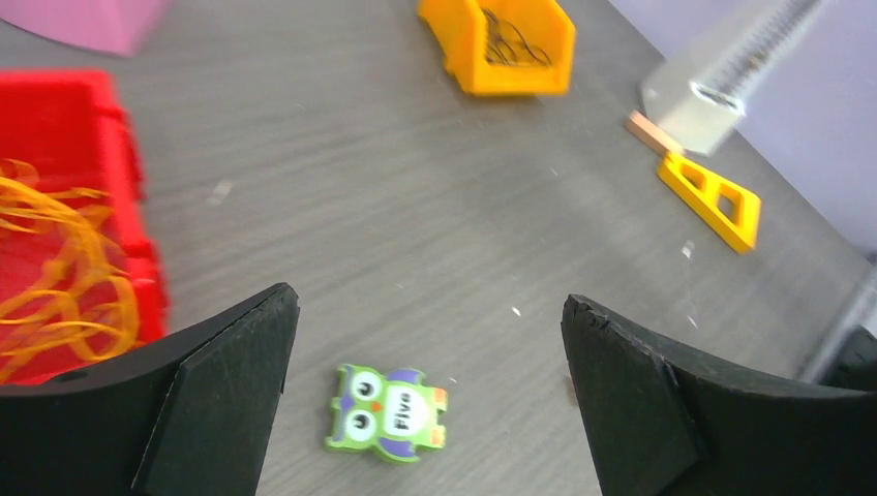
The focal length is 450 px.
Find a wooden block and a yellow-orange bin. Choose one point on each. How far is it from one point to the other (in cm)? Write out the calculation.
Wooden block: pixel (653, 136), depth: about 53.0 cm
Yellow-orange bin: pixel (507, 38), depth: about 53.5 cm
Offset across the image: about 21.0 cm
Depth offset = 53.5 - 53.0 = 0.5 cm
Total distance = sqrt(offset across the image^2 + depth offset^2) = sqrt(21.0^2 + 0.5^2) = 21.0 cm
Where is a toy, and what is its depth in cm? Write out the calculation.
Pixel: (388, 408)
Edge pixels: (330, 405), (436, 420)
Apparent span = sqrt((436 - 330)^2 + (420 - 405)^2) = 107 px
Physical span: about 6.4 cm
Depth = focal length * physical span / apparent span = 450 * 6.4 / 107 = 26.9 cm
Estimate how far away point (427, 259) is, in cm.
35.1
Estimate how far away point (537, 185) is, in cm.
43.8
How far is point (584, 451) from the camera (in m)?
0.314
